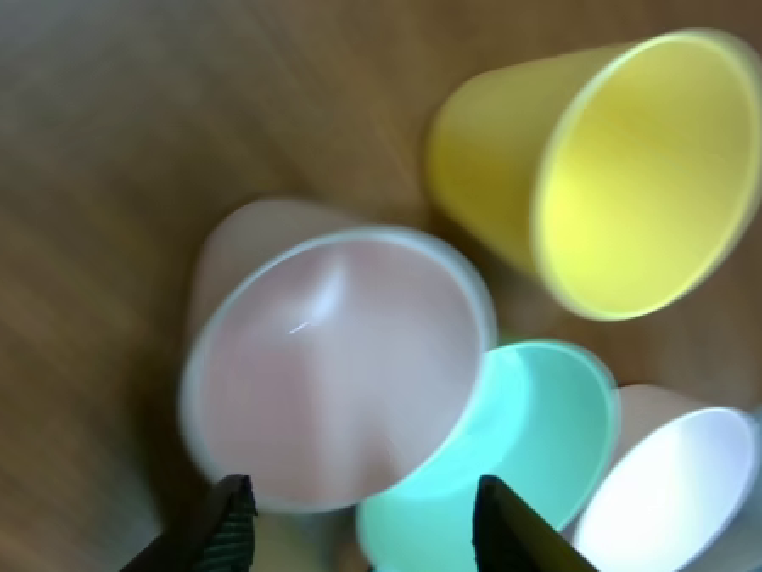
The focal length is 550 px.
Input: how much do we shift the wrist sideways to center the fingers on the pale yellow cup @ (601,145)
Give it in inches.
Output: right: 3.3 in
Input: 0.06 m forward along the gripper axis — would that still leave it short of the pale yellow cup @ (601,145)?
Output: yes
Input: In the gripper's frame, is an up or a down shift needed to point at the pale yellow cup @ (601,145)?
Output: up
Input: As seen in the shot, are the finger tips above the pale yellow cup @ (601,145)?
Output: no
